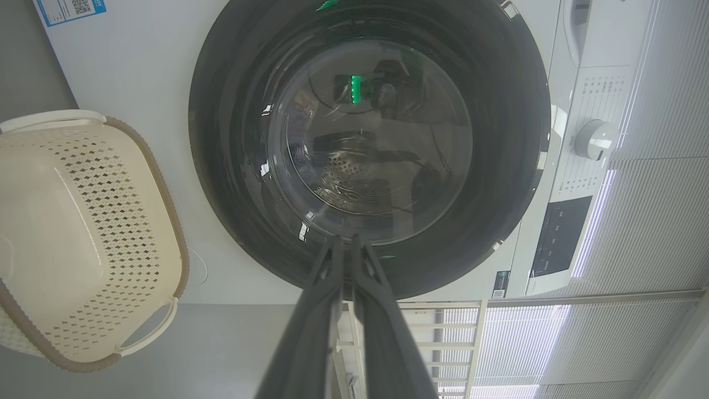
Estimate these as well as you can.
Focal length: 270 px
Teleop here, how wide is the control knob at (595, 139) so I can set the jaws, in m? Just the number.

0.056

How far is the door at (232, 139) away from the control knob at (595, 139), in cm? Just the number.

54.1

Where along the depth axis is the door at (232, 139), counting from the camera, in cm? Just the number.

37.2

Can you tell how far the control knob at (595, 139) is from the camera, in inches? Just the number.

15.8

